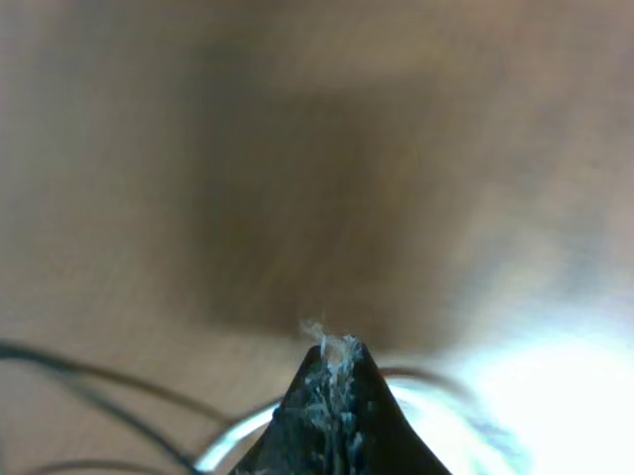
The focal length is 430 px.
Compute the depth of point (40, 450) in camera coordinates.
Roughly 150mm.
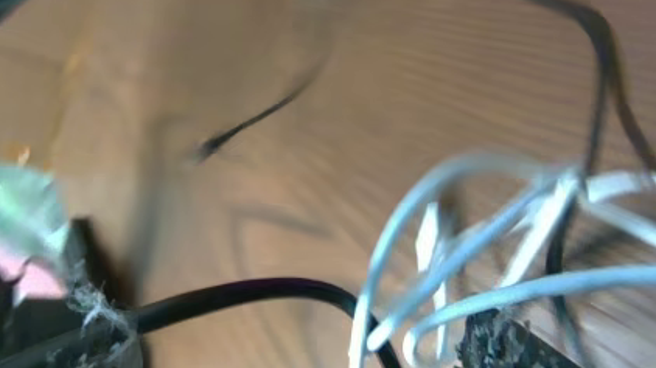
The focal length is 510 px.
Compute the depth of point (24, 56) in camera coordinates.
Roughly 821mm.
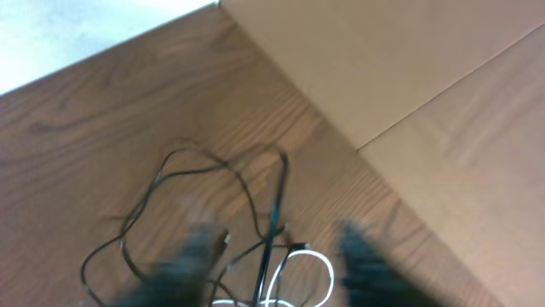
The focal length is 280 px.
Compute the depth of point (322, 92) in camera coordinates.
Roughly 524mm.
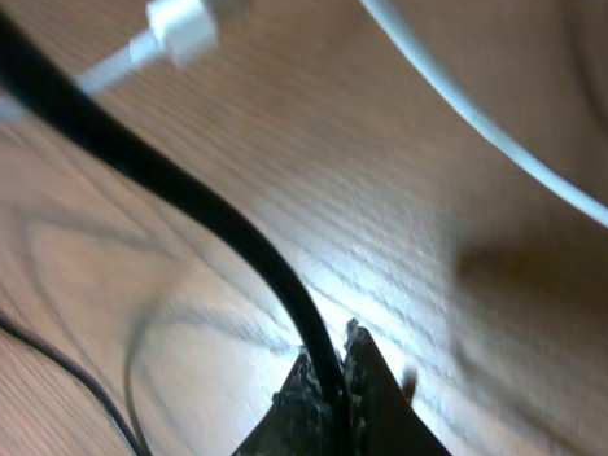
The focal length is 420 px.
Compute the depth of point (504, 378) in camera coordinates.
Roughly 122mm.
